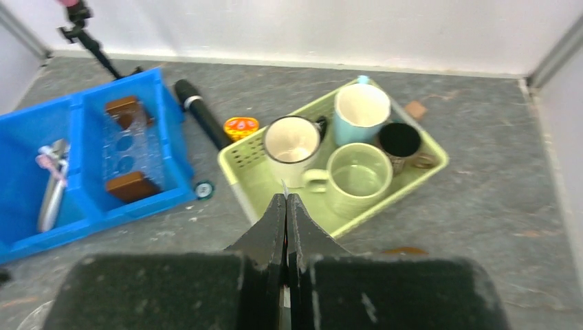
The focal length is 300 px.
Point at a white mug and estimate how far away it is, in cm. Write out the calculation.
Location: (294, 134)
Opposite edges: (277, 181), (300, 117)
Size in the image = √((300 − 277)² + (181 − 117)²) = 68 px
Real size ≈ 11.1 cm
Distance = focal length × real size / size in the image = 300 × 11.1 / 68 = 49.0 cm
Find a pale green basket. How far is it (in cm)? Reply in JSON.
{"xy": [254, 183], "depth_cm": 53.0}
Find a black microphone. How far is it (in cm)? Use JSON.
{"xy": [187, 92], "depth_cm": 59.9}
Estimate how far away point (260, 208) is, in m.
0.508
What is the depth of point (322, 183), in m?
0.493
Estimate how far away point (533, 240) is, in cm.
44.6
